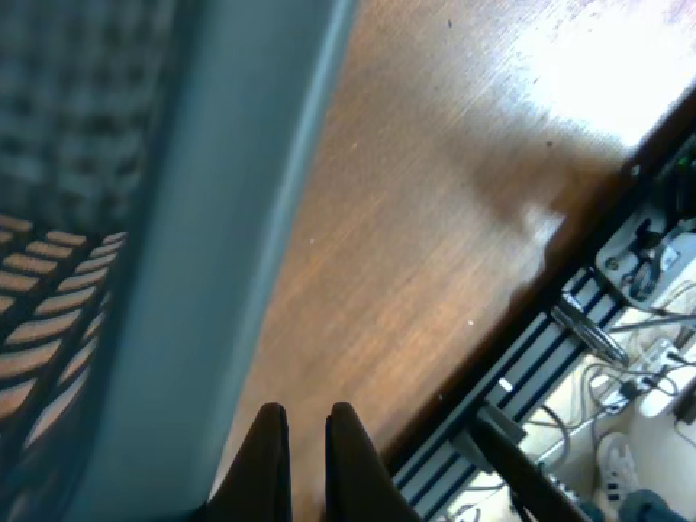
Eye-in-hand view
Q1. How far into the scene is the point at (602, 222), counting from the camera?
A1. Around 37.6 cm.

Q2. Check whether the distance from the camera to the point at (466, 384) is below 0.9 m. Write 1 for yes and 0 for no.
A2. 1

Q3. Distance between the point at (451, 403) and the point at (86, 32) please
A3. ~35.3 cm

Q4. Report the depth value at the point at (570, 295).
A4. Looks like 36.1 cm.

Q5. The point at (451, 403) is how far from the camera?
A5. 37.6 cm.

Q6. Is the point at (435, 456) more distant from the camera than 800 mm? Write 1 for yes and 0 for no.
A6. 0

